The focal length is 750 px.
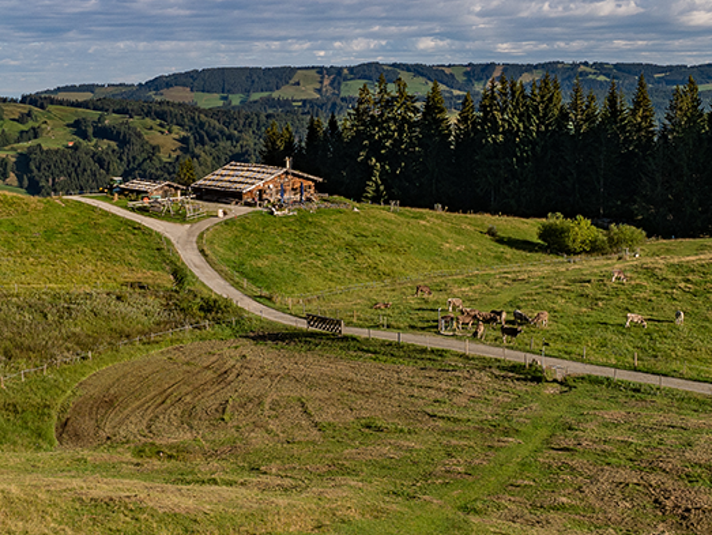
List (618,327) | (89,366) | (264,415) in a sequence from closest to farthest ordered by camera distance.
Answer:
(264,415) < (89,366) < (618,327)

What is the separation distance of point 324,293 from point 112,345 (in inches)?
1052

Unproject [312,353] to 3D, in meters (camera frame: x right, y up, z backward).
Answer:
(-3.10, -5.83, -51.24)

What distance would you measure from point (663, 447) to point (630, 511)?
709cm

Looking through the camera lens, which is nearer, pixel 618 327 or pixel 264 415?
pixel 264 415

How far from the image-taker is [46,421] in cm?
3812

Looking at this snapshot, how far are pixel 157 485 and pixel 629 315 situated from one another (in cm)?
4004

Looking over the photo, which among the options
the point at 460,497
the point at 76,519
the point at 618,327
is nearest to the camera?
the point at 76,519

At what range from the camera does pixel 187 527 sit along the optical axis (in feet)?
71.4

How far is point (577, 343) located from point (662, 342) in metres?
5.50

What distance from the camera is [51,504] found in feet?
67.9

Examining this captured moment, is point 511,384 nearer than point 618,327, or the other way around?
point 511,384

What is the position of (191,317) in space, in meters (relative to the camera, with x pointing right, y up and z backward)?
(-13.37, -4.08, -59.45)

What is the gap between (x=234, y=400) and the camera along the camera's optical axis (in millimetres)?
40380

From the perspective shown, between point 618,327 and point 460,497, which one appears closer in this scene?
point 460,497

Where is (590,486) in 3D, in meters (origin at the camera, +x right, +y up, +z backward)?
(8.46, -8.03, -29.11)

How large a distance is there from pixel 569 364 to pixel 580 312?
12.7m

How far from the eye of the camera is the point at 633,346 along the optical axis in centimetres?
5105

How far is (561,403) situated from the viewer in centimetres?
4053

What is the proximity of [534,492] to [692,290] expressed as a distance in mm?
40925

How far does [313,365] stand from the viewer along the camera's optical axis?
47.6 metres

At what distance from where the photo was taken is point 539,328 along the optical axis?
54380mm

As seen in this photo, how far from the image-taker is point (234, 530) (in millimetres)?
22319
